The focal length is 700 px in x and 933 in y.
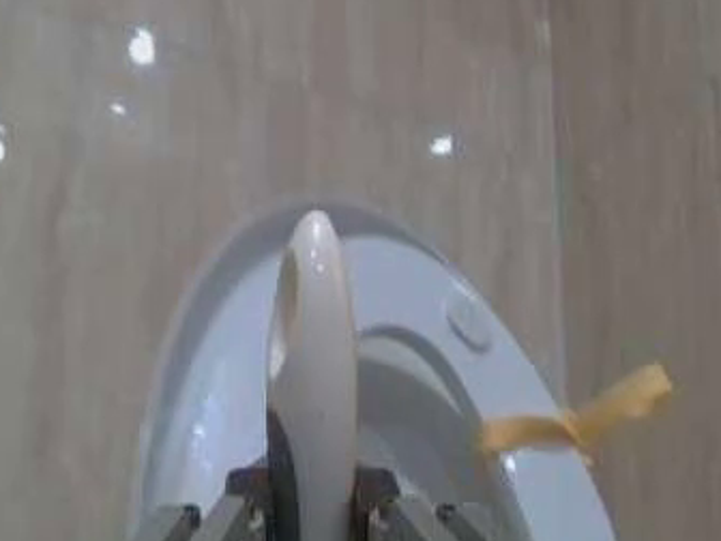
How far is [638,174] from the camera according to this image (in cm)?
96.7

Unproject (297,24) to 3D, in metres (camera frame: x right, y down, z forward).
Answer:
(-0.088, -0.246, 0.930)

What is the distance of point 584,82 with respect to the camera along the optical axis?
107.3 cm

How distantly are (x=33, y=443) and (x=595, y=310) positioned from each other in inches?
29.17

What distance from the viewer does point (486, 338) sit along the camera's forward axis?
57.4 centimetres

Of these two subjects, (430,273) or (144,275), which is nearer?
(430,273)

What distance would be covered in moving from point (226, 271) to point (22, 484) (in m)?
0.308

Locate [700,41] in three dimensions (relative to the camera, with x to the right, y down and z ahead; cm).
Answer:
(41.2, -21.0, 90.5)

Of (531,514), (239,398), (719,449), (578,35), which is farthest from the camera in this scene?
(578,35)

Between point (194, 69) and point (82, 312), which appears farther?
point (194, 69)

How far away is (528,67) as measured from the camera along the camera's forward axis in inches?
43.62

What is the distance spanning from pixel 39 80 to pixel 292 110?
310mm

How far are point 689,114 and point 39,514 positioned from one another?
0.825m

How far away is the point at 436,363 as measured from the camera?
553 millimetres

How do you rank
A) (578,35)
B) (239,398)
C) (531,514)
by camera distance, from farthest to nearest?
(578,35) > (531,514) > (239,398)

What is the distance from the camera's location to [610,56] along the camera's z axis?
1035 mm

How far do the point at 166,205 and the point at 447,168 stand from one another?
40.2 centimetres

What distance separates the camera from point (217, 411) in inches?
17.24

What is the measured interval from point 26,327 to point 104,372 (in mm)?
85

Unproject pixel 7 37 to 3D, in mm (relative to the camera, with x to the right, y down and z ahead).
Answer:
(-389, -192, 729)

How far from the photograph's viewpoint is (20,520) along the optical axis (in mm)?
643

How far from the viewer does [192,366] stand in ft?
1.506

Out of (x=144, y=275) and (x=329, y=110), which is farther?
(x=329, y=110)
